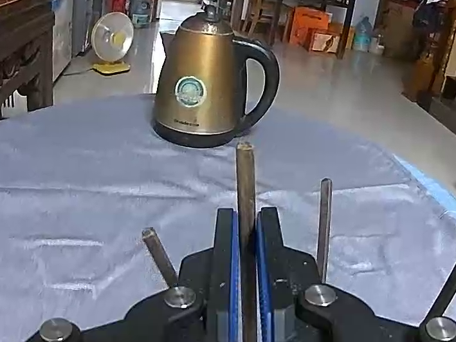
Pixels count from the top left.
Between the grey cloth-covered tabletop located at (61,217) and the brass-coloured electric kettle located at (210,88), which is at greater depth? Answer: The brass-coloured electric kettle.
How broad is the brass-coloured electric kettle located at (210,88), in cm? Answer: 20.5 cm.
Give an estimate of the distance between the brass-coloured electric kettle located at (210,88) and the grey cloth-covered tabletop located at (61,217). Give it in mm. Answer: 323 mm.
